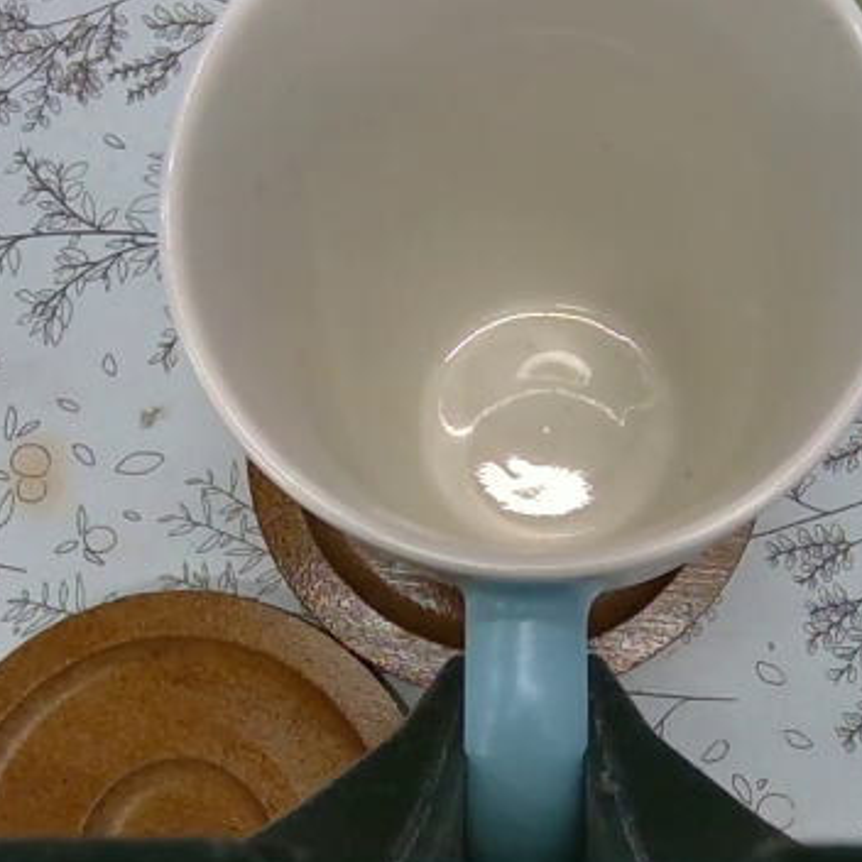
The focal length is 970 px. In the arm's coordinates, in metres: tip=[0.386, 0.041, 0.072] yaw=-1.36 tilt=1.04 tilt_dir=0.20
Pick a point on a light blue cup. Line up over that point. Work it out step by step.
Light blue cup: pixel (544, 238)
Where the gripper would land: (528, 677)
Offset right in the image: about 0.002 m
Offset up in the image: about 0.072 m
Image right, in the arm's axes = (cos(yaw), sin(yaw)) = (cos(-1.36), sin(-1.36)) = (0.209, -0.978)
Image up, in the arm's axes = (-sin(yaw), cos(yaw)) = (0.978, 0.209)
Move = offset right * image right + offset up * image up = 0.002 * (0.209, -0.978) + 0.072 * (0.978, 0.209) = (0.071, 0.013) m
New position = tip + move = (0.386, 0.041) + (0.071, 0.013) = (0.457, 0.054) m
Distance to move = sqrt(0.071^2 + 0.013^2) = 0.072 m
Lined up before the move (within 0.02 m)? 0.072 >= 0.02, so no
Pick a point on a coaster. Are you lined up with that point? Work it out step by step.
Coaster: pixel (162, 713)
Where the gripper would land: (528, 677)
Offset right in the image: about -0.076 m
Offset up in the image: about -0.005 m
Image right, in the arm's axes = (cos(yaw), sin(yaw)) = (cos(-1.36), sin(-1.36)) = (0.209, -0.978)
Image up, in the arm's axes = (-sin(yaw), cos(yaw)) = (0.978, 0.209)
Move = offset right * image right + offset up * image up = -0.076 * (0.209, -0.978) + (-0.005) * (0.978, 0.209) = (-0.021, 0.073) m
New position = tip + move = (0.386, 0.041) + (-0.021, 0.073) = (0.365, 0.114) m
Distance to move = sqrt((-0.021)^2 + 0.073^2) = 0.076 m
Lined up (within 0.02 m)? 0.076 >= 0.02, so no
